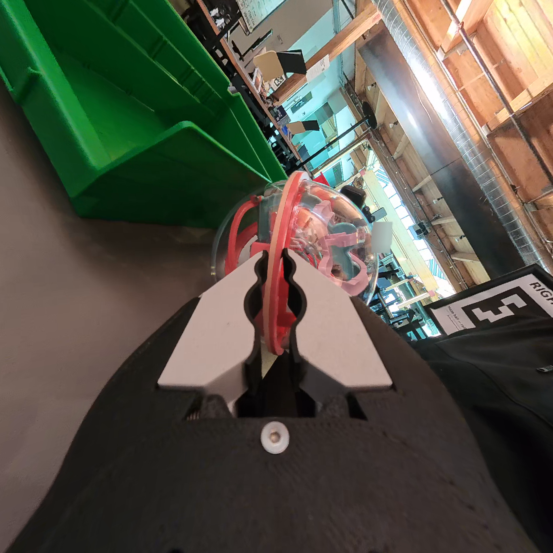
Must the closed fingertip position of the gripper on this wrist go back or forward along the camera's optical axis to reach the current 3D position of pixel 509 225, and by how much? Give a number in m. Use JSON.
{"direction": "forward", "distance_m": 3.043}

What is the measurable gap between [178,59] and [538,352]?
0.542 m

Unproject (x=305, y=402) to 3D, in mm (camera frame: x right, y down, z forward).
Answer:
(34, 148, 273)

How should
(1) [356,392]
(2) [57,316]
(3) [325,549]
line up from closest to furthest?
(3) [325,549] → (1) [356,392] → (2) [57,316]

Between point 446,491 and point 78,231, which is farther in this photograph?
point 78,231

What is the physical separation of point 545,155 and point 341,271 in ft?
16.034

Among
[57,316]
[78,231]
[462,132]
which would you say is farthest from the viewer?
[462,132]

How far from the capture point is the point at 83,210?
0.148 meters

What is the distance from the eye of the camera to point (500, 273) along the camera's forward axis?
3.692 m

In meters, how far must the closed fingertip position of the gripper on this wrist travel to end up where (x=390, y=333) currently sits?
0.090

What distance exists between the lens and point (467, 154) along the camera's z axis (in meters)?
3.224

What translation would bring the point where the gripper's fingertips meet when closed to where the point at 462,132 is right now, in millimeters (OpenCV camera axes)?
(2534, -1942, 3011)

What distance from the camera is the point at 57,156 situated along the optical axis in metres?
0.126

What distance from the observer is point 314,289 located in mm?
99

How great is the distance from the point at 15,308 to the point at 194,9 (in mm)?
3441

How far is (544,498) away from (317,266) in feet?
0.750

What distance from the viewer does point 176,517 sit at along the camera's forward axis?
3.9 cm

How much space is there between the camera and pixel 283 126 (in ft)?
11.320

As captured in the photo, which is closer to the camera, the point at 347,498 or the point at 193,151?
the point at 347,498

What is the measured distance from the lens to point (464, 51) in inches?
128.24

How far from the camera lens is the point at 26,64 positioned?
12.3 cm

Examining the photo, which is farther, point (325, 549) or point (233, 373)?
point (233, 373)

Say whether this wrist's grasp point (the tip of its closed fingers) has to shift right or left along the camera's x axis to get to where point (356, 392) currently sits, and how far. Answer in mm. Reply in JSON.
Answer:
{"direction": "right", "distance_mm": 21}

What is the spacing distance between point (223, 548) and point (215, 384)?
0.103ft

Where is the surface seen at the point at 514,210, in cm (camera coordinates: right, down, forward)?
(317.3, -88.6, 309.6)

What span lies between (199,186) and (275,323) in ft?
0.390

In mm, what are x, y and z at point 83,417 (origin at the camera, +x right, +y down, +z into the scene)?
(-90, 65, 108)
